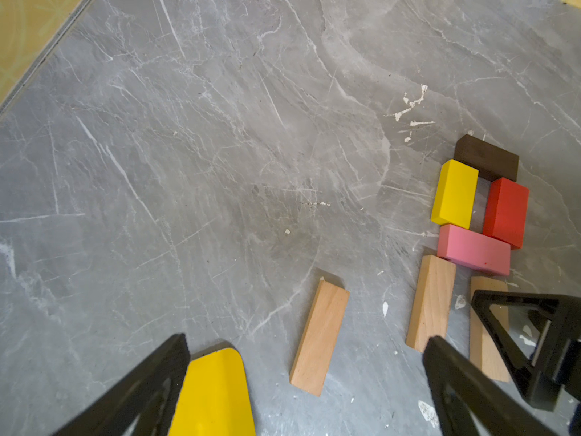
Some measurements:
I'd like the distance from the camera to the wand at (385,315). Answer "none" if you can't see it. none
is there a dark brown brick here Yes
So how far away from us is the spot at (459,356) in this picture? 0.081 m
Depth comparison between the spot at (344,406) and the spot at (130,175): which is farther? The spot at (130,175)
